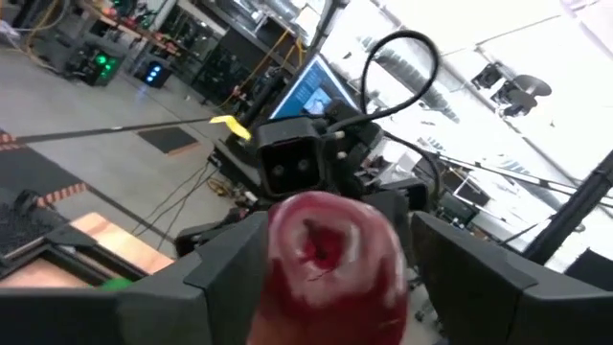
1. Estimate the distance that separates the point at [165, 188] and the point at [556, 35]. Use m. No need to be exact. Number only.
3.6
2. The point at [204, 190] — depth, in m? No need to be exact. Number only.
3.4
3. the depth at the point at [165, 188], in m? No need to be exact. Number only.
2.9
4. what is distance between the point at [457, 284] and the point at [17, 70]
Use m. No need to be exact. Number only.
4.1
5. Pick the nearer of the point at [498, 216] and the point at [17, 70].
point at [17, 70]
6. distance camera the point at [556, 35]
Use m. No need to be exact. Number only.
2.6
